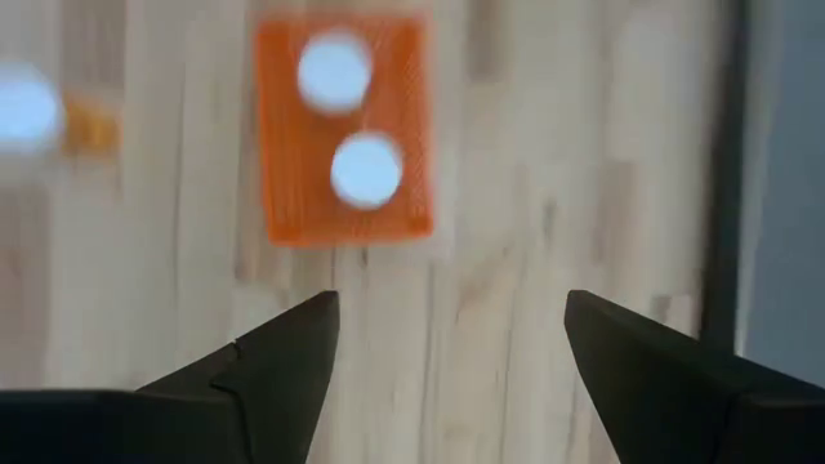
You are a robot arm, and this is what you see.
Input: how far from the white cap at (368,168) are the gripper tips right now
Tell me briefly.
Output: Around 173mm to the white cap at (368,168).
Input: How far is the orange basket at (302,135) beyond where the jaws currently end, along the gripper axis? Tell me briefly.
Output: Looks like 202mm.
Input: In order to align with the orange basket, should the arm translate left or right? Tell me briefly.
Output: Confirmed: left.
